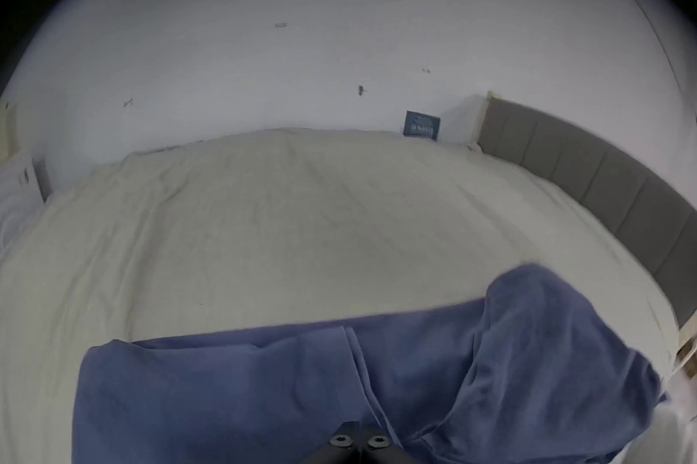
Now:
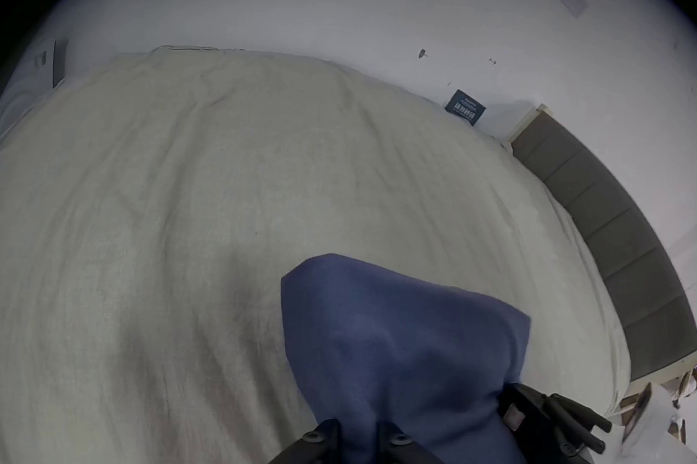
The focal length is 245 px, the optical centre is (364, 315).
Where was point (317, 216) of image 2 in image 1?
[257, 273]
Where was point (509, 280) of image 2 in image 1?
[499, 271]
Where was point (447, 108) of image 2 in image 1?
[404, 133]
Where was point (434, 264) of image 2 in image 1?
[393, 282]
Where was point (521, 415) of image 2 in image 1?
moved
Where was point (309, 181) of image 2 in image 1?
[251, 243]
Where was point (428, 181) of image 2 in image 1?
[380, 204]
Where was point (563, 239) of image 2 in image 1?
[557, 211]
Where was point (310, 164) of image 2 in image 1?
[252, 227]
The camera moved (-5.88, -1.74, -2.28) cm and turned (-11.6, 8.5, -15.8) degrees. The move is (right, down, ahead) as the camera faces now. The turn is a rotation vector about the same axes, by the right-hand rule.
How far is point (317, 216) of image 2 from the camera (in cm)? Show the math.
Match in image 1: (257, 273)
Lens distortion: small
Corrected for the turn = (257, 273) rotated by (11.6, -8.5, 15.8) degrees = (227, 176)
Shift in x = 227 - 317 = -90 px
Pixels from centre = 227 - 364 = -137 px
Depth = (focal length * move right - pixels from centre * move ahead) / shift = (245 * (-5.88) - (-137) * (-2.28)) / (-90) = (-1440.6 - 312.36) / (-90) = -1752.96 / (-90) = 19.5 cm
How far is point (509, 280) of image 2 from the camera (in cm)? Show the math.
Match in image 1: (499, 271)
Lens distortion: too large to triangulate
Estimated depth ~ 28.6 cm
